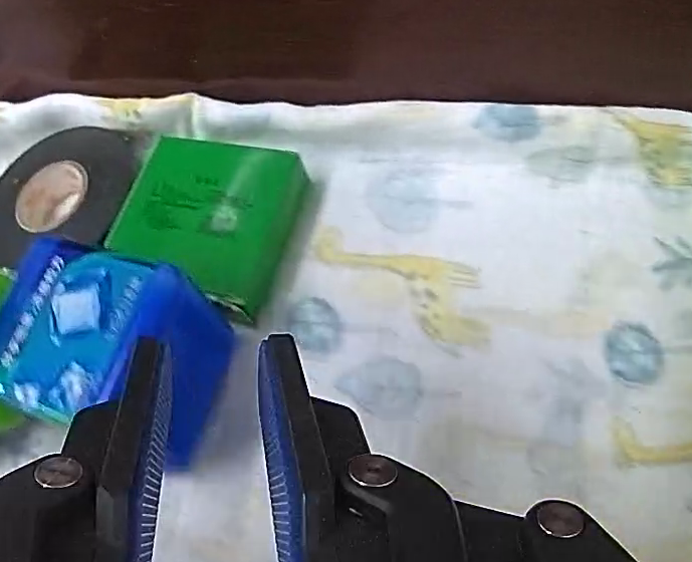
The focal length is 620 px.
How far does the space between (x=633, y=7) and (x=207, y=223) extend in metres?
0.155

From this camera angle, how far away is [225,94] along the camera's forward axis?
22.5 cm

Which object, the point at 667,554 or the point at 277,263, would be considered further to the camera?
the point at 277,263

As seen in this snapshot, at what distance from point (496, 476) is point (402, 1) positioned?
0.143 meters

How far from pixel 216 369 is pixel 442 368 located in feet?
0.228

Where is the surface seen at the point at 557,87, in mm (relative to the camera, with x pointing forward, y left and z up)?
(194, -74, 62)

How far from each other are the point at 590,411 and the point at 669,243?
0.064 metres

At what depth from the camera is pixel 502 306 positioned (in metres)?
0.194

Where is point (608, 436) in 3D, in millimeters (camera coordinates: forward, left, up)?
(169, -79, -47)

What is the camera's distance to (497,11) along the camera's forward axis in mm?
173

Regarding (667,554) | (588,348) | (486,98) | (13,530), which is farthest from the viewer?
(486,98)

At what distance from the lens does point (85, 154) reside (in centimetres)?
23.4

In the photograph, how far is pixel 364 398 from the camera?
18.8 cm

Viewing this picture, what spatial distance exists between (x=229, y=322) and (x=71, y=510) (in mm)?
135

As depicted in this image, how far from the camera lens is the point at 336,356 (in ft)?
0.642

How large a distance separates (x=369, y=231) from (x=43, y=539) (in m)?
0.164

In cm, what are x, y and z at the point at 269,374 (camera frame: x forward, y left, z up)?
(10.9, 1.3, -1.7)

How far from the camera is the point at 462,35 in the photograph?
0.602 feet

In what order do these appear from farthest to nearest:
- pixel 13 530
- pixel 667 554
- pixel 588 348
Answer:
pixel 588 348
pixel 667 554
pixel 13 530

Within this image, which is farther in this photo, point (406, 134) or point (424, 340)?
point (406, 134)

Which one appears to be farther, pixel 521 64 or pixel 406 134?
pixel 406 134

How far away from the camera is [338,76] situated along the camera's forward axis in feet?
0.686

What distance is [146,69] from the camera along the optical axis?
22.0cm
